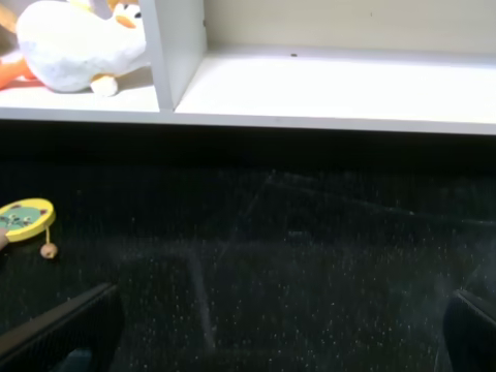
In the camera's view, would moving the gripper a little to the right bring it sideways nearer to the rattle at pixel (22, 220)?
no
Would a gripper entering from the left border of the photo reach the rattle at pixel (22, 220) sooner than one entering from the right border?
yes
